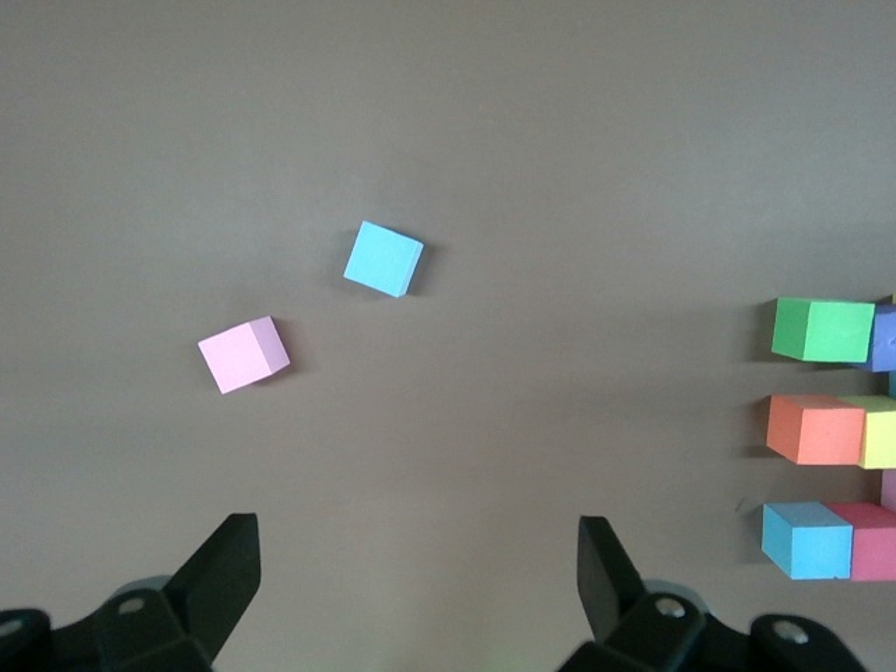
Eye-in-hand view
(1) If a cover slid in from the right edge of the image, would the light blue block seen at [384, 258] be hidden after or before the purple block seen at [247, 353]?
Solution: before
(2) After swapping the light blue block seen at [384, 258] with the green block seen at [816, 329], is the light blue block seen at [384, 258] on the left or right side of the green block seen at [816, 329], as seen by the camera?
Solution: right
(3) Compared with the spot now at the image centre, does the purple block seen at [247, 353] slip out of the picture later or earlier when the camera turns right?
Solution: earlier
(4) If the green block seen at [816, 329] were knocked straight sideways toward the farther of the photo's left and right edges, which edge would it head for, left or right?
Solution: left
